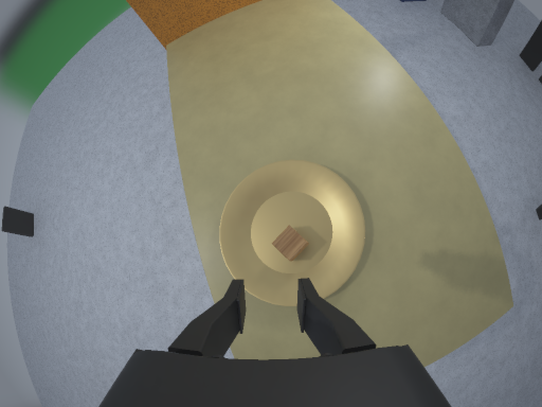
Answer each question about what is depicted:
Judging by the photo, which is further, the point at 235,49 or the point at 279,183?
the point at 235,49

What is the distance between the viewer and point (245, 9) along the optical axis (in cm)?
58.0

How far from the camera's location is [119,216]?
130.9 centimetres

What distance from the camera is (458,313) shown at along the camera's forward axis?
0.285 metres

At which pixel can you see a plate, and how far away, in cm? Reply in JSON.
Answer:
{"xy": [309, 213], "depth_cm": 38.6}

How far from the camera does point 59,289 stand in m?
1.359

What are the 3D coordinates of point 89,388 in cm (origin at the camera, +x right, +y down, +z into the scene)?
(-157.8, 160.5, 109.2)

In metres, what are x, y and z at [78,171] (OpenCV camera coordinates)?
(-1.729, -0.291, 1.566)

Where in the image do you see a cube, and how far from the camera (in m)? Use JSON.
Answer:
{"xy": [290, 243], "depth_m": 0.343}

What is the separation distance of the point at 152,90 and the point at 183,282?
4.758ft

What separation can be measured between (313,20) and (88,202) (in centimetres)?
188.9

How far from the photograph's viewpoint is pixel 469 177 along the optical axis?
33.0 centimetres

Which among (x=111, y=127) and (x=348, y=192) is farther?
(x=111, y=127)

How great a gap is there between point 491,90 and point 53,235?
3793 millimetres

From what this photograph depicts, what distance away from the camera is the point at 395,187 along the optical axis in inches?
14.35

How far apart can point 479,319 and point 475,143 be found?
3.697 ft

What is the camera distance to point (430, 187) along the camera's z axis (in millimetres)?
348

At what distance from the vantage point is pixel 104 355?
3.681ft

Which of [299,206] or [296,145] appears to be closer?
[299,206]
